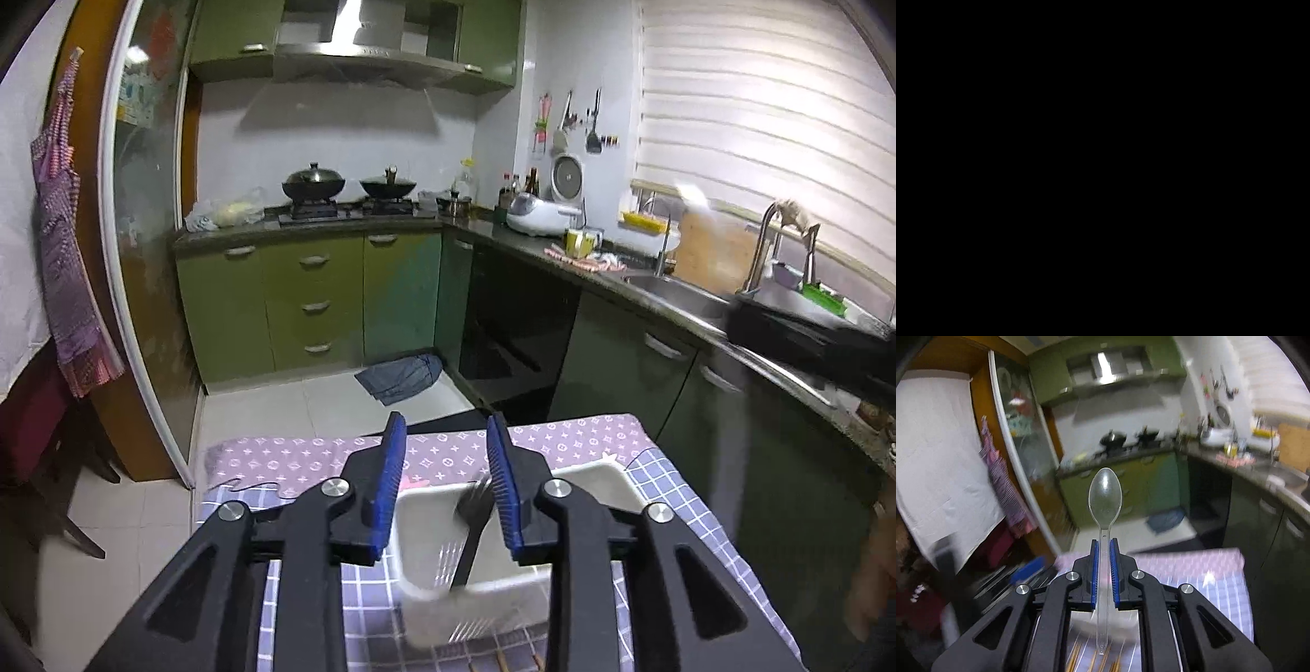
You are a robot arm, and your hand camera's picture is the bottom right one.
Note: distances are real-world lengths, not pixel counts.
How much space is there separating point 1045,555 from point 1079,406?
5.964ft

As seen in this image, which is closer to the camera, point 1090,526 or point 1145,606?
point 1145,606

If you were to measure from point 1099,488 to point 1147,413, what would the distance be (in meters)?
2.083

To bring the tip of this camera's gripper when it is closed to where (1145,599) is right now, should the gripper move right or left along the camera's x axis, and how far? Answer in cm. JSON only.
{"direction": "right", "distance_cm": 1.8}

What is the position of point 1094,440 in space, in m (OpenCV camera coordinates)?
(-0.098, -0.859, 1.936)

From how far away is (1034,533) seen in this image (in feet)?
4.392

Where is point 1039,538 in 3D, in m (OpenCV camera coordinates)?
(-0.569, 0.287, 1.359)

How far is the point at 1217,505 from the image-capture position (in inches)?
35.53

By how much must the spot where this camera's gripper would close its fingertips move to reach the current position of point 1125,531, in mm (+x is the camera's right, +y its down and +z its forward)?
(268, 248, 1656)

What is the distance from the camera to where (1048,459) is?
1592 millimetres

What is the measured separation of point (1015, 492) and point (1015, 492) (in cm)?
1.5

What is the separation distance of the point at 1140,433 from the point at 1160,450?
0.312 meters

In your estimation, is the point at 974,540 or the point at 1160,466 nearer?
the point at 974,540

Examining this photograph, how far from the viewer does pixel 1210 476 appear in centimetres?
91.1

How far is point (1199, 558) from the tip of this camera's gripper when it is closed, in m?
0.391

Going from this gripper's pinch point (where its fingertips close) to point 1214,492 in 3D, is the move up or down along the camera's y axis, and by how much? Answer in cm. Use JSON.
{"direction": "up", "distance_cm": 13.1}

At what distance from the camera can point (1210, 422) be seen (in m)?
1.234

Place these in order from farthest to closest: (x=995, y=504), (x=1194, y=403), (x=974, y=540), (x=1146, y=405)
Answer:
(x=1146, y=405)
(x=1194, y=403)
(x=995, y=504)
(x=974, y=540)

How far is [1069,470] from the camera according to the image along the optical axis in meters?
1.631

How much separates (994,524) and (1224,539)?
1.698 meters

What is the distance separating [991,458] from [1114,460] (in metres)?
1.130

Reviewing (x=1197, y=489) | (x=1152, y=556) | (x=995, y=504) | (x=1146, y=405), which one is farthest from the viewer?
(x=1146, y=405)

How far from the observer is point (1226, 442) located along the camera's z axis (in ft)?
3.123

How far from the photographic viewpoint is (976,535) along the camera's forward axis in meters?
0.835

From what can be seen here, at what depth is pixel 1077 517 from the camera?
1.890 metres

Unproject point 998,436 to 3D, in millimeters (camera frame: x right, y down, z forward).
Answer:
(-799, -543, 952)

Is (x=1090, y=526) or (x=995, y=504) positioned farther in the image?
(x=1090, y=526)
